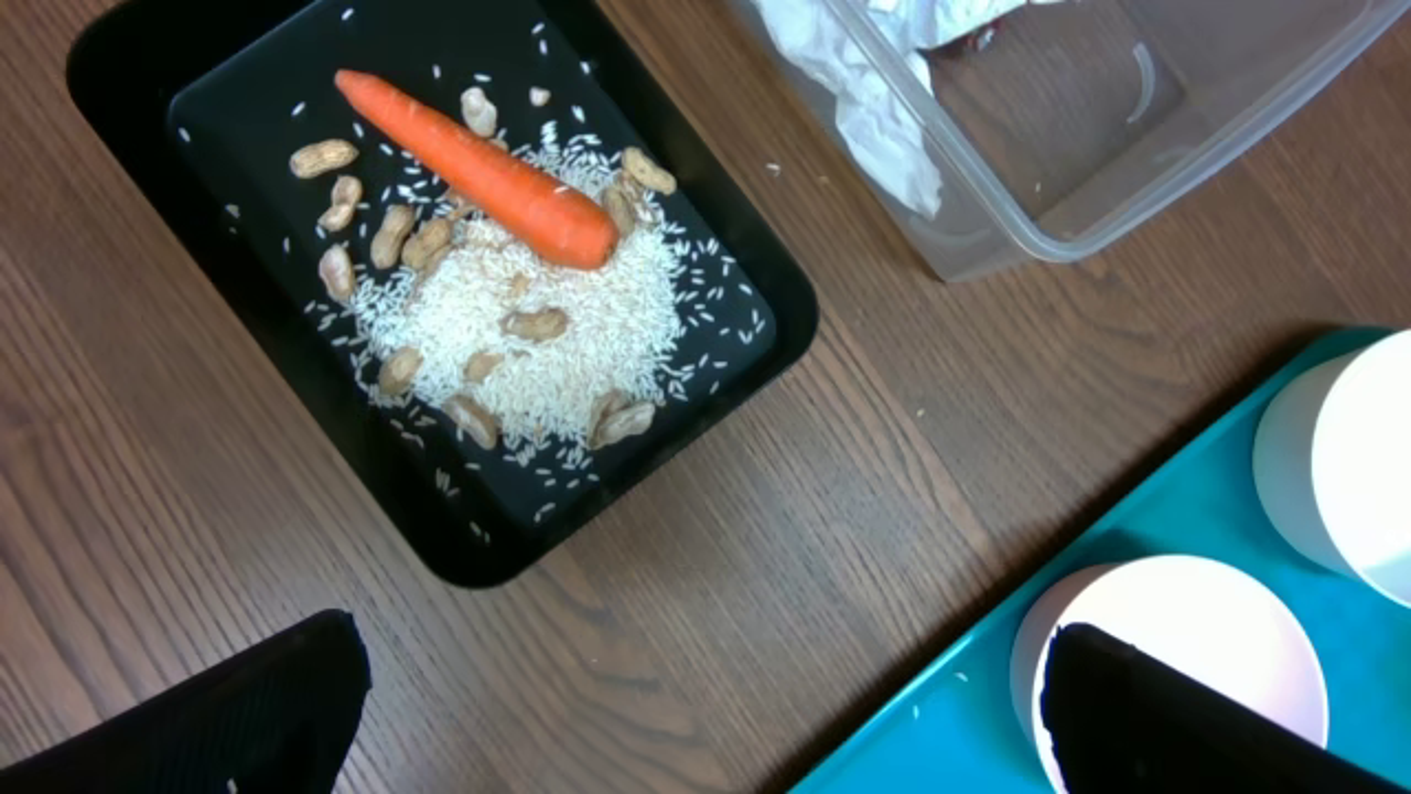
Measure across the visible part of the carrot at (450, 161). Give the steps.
Real size ≈ 12.5 cm
Edges: (352, 105), (610, 253)
Size in the image = √((610 - 352)² + (253 - 105)²) = 297 px
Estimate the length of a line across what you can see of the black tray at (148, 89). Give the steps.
Real size ≈ 19.3 cm
Edges: (255, 338), (630, 51)
Size in the image = √((630 - 255)² + (338 - 51)²) = 472 px
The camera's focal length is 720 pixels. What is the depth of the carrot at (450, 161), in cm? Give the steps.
Distance from the camera = focal length · real size / size in the image = 720 · 12.5 / 297 = 30.3 cm
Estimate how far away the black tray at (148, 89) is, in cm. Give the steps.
Distance from the camera = focal length · real size / size in the image = 720 · 19.3 / 472 = 29.4 cm
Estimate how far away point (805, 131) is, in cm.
33.2
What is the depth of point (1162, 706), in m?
0.072
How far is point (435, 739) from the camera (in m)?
0.307
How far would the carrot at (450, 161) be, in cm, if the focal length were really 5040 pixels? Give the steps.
Distance from the camera = focal length · real size / size in the image = 5040 · 12.5 / 297 = 212.1 cm
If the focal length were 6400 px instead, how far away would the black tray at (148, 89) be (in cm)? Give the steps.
Distance from the camera = focal length · real size / size in the image = 6400 · 19.3 / 472 = 261.7 cm
